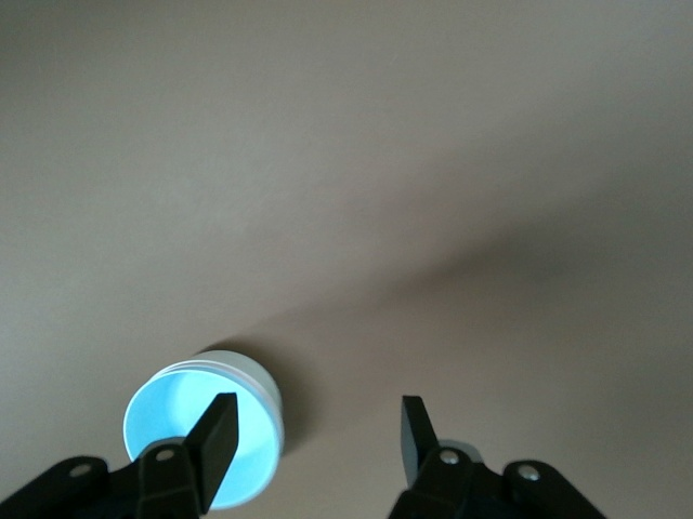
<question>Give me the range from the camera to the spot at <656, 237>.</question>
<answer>About 0.320 metres.</answer>
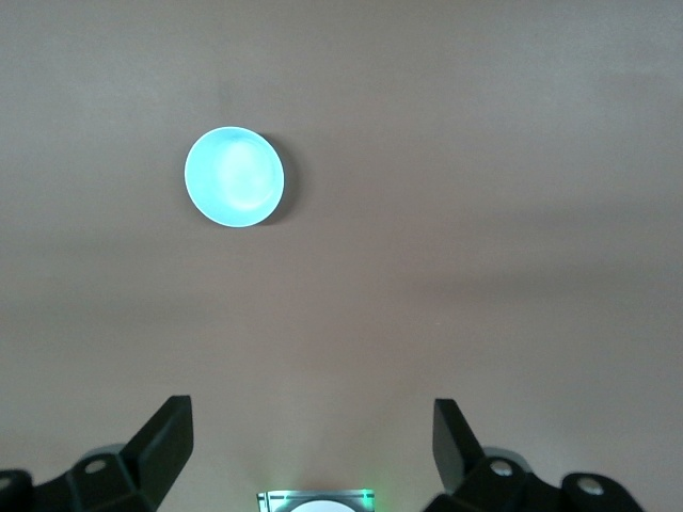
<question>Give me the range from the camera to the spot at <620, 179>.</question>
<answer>About 0.533 metres.</answer>
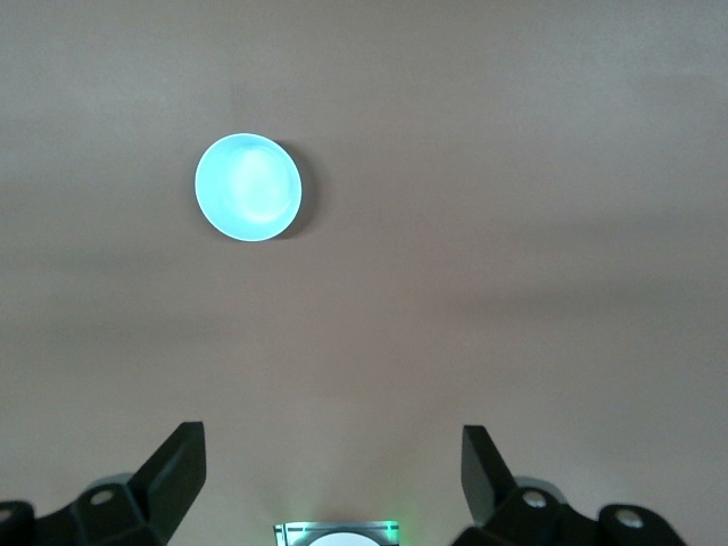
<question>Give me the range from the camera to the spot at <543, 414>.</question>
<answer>About 0.625 metres.</answer>
